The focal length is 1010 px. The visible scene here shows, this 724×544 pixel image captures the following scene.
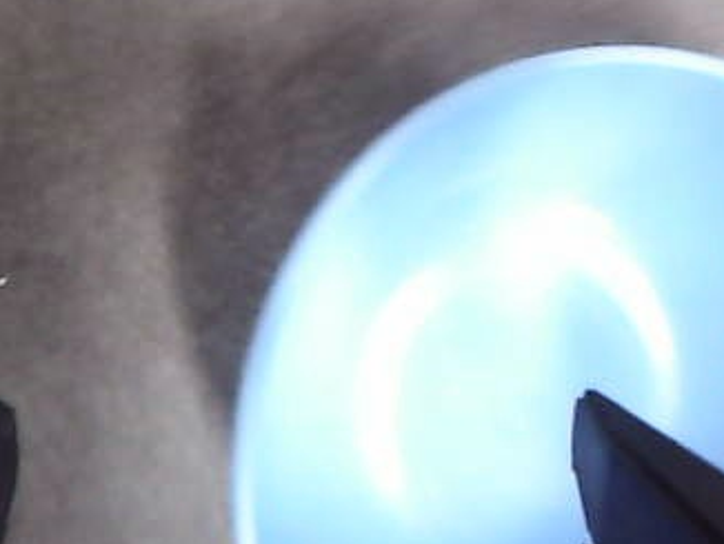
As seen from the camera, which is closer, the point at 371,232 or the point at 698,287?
the point at 371,232

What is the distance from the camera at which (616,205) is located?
0.673 ft

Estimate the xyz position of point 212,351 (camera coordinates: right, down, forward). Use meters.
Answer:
(-0.031, 0.016, 0.208)

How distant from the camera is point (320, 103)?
0.695 feet

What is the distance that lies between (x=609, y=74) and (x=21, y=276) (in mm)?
117

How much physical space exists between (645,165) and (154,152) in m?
0.097

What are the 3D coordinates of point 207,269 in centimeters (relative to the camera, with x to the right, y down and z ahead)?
(-3.2, 0.0, 20.7)

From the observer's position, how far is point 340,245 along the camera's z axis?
0.568 ft

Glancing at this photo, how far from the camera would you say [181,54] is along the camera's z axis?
20.4 centimetres

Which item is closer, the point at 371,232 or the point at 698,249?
the point at 371,232

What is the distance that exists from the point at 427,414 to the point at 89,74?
0.322 ft

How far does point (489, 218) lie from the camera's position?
8.04 inches

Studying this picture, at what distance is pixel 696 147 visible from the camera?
0.188m

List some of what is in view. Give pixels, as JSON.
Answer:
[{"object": "bowl", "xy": [618, 385]}]

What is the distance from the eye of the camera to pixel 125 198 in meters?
0.202

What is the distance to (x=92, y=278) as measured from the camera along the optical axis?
0.659 ft

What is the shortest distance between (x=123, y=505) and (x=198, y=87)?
86 millimetres
